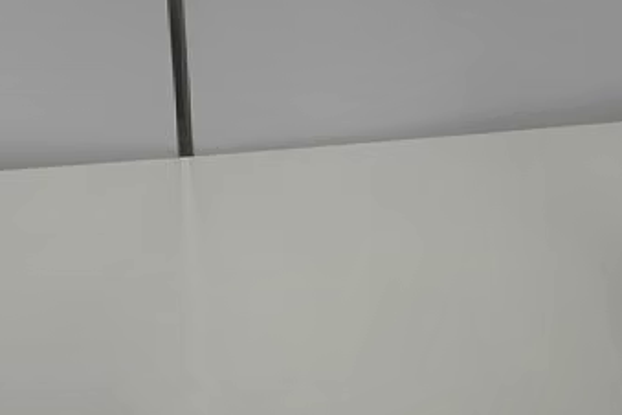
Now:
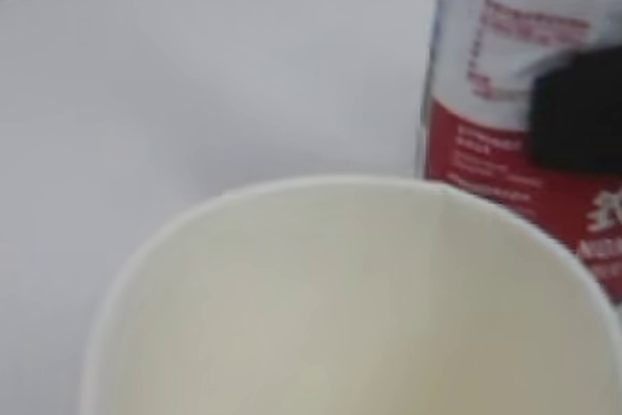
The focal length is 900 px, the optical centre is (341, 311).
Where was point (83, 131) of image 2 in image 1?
[540, 253]
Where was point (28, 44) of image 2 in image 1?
[505, 173]
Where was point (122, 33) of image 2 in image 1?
[577, 174]
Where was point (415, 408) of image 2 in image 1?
out of view
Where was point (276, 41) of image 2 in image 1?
out of view
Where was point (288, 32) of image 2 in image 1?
out of view
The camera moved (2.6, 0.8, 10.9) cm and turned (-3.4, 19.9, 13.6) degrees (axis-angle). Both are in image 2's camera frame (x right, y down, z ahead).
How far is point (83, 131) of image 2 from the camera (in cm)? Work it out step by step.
Match in image 1: (540, 253)
Lens distortion: small
Corrected for the turn = (540, 253) rotated by (3.4, -19.9, -13.6) degrees = (201, 192)
Shift in x = 201 - 83 = 118 px
Pixels from centre = 201 - 341 = -140 px
Depth = (focal length * move right - pixels from centre * move ahead) / shift = (900 * 2.6 - (-140) * 10.9) / 118 = (2340 - (-1526)) / 118 = 3866 / 118 = 32.8 cm
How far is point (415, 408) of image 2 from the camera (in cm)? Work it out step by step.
Match in image 1: out of view, so can't triangulate
Estimated depth ≈ 14.0 cm
